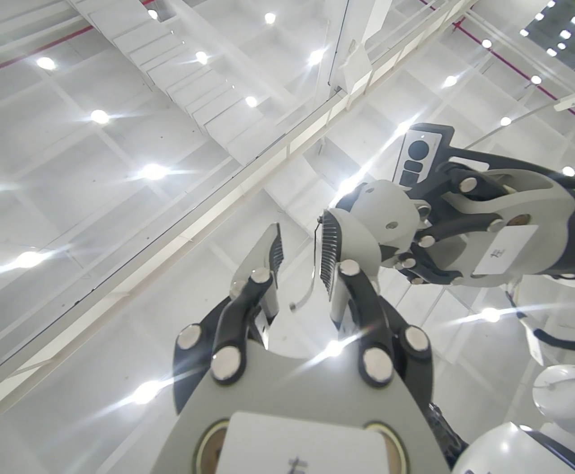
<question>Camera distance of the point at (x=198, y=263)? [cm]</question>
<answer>Approx. 301.5 centimeters.</answer>
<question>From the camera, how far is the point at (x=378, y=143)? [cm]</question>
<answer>Approx. 381.9 centimeters.</answer>
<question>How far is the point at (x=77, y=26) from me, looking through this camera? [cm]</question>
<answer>Approx. 314.6 centimeters.</answer>
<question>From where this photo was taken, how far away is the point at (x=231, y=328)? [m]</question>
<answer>Approx. 0.072 meters.</answer>
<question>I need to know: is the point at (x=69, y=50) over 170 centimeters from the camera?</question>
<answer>Yes.</answer>
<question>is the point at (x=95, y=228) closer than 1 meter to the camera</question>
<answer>No.</answer>
